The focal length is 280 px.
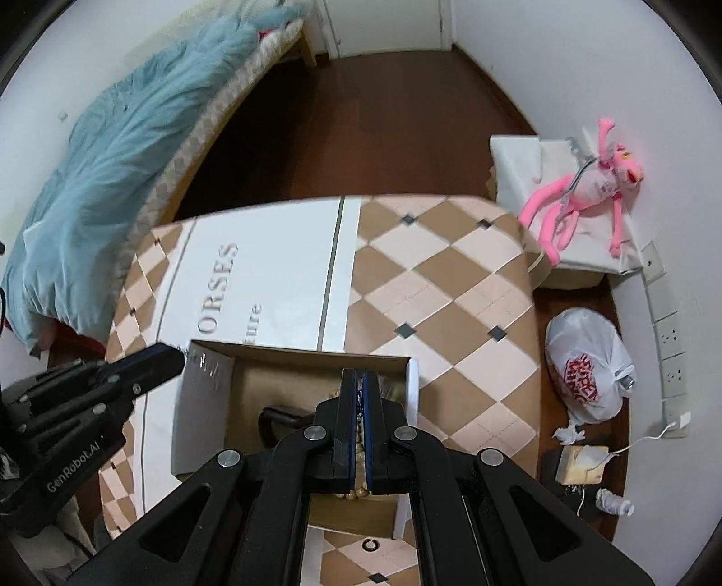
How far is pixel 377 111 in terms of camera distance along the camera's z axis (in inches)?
42.20

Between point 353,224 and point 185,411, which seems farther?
point 353,224

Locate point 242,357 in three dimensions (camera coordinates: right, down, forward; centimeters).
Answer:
(-10.7, 4.7, 24.0)

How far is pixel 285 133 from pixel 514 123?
108.6cm

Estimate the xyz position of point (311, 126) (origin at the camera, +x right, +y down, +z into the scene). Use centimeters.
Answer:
(-22.3, -84.7, 109.8)

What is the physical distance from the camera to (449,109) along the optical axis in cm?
101.9

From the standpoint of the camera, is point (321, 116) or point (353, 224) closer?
point (353, 224)

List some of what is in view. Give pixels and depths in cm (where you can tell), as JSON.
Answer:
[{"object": "pink plush toy", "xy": [582, 189], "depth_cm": 46.1}, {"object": "dark band", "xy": [275, 417]}, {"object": "white plastic bag", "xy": [587, 364], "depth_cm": 42.6}]

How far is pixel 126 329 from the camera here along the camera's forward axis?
30.5 centimetres

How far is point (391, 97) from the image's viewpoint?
3.646ft

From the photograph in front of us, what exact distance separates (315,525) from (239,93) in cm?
106.3

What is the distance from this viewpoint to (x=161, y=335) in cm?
28.8

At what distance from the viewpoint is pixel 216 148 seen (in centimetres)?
118.8

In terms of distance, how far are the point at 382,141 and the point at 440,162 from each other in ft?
0.843

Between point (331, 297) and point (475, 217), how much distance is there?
0.578 ft

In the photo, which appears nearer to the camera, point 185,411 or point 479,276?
point 185,411

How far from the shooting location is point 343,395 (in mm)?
101

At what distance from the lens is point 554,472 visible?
470 millimetres
